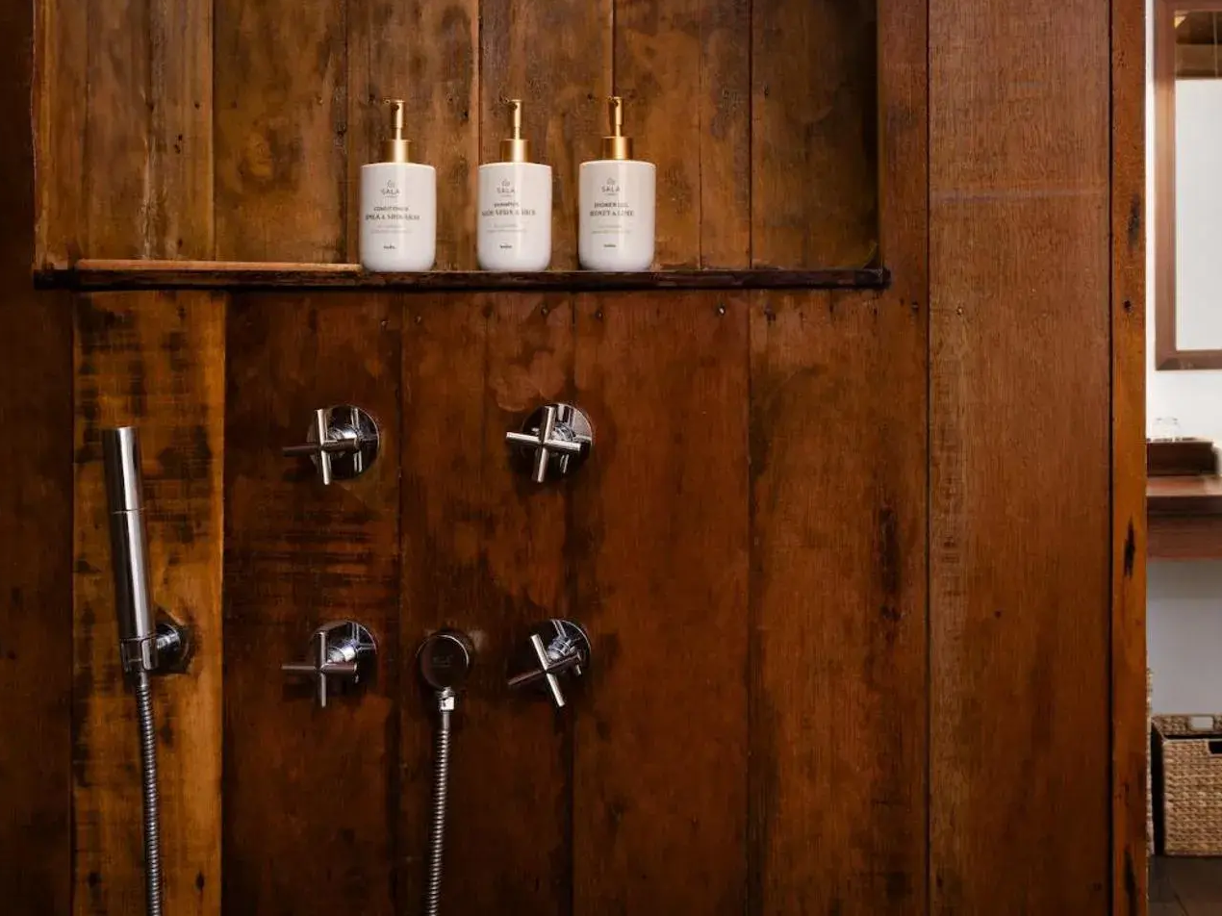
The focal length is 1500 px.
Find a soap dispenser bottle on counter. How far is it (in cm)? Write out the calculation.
Pixel: (615, 204)
Edge pixels: (615, 268), (617, 97)
Apparent span = sqrt((617 - 615)^2 + (268 - 97)^2) = 171 px
Real span ≈ 18.6 cm
Distance = focal length * real span / apparent span = 1500 * 18.6 / 171 = 163.2 cm
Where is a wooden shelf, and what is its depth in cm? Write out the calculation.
Pixel: (426, 282)
Edge pixels: (35, 274), (884, 282)
Apparent span = sqrt((884 - 35)^2 + (282 - 274)^2) = 849 px
Real span ≈ 91.8 cm
Distance = focal length * real span / apparent span = 1500 * 91.8 / 849 = 162.2 cm
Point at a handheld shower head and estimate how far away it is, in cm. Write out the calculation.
Pixel: (129, 549)
Edge pixels: (117, 429), (139, 669)
Apparent span = sqrt((139 - 117)^2 + (669 - 429)^2) = 241 px
Real span ≈ 24.2 cm
Distance = focal length * real span / apparent span = 1500 * 24.2 / 241 = 150.6 cm
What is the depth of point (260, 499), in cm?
166.2
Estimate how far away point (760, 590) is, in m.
1.621
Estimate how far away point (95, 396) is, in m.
1.639
